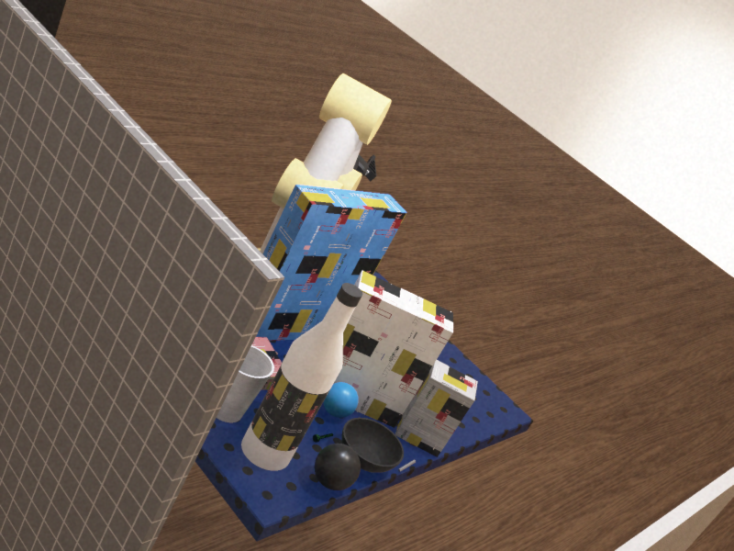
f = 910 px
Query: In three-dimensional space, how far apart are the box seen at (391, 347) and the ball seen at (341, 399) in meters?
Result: 0.11
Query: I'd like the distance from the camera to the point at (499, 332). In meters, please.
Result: 3.50
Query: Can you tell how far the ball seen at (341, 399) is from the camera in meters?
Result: 1.43
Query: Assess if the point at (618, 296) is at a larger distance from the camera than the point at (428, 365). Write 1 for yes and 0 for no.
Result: 1
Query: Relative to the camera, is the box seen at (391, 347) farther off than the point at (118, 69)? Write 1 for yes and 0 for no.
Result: 0
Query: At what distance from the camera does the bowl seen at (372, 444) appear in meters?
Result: 1.44
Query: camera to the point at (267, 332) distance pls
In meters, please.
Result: 1.54
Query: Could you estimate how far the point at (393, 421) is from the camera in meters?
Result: 1.51
